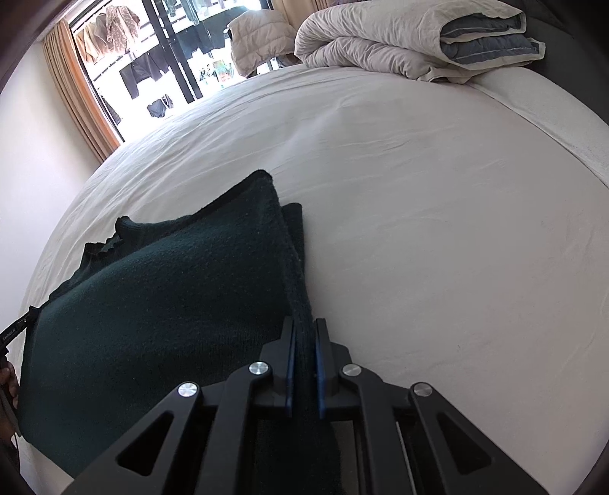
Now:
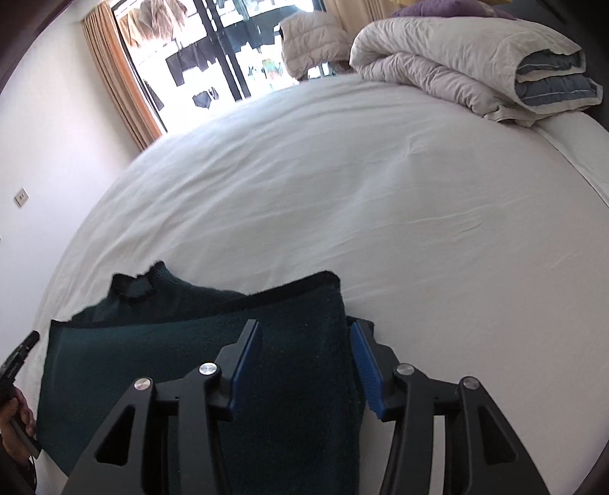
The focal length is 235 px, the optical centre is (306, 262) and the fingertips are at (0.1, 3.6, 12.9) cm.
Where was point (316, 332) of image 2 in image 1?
[256, 216]
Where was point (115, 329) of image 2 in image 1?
[85, 281]
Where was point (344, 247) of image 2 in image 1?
[279, 168]
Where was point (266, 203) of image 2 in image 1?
[214, 160]
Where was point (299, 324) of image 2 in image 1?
[242, 215]
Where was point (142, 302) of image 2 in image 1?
[111, 254]
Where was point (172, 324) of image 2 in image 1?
[134, 252]
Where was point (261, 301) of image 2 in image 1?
[209, 210]
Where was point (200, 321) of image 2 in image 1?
[160, 241]
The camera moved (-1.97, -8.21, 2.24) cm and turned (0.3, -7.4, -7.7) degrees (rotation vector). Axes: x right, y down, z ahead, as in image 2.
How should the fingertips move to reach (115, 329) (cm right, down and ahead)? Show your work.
In image 1: (85, 281)
Lens distortion: too large to triangulate
Depth ≈ 18.8 cm
Right of the camera ≈ -21.1 cm
Down from the camera ≈ 7.3 cm
Offset = (right, down, depth) - fingertips = (-21.1, 7.3, 18.8) - (0.1, 3.6, 12.9) = (-21.2, 3.7, 5.9) cm
If I closed now, would that point be between the fingertips? no
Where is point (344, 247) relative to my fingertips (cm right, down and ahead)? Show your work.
In image 1: (279, 168)
Lens distortion: too large to triangulate
Depth ≈ 20.8 cm
Right of the camera = (x - centre x) × depth / focal length = (344 - 306) × 20.8 / 235 = 3.4 cm
Down from the camera = (y - centre y) × depth / focal length = (247 - 262) × 20.8 / 235 = -1.3 cm
Offset = (right, down, depth) - fingertips = (3.4, -1.3, 20.8) - (0.1, 3.6, 12.9) = (3.3, -4.9, 7.9) cm
If I closed now, would that point be between the fingertips? no
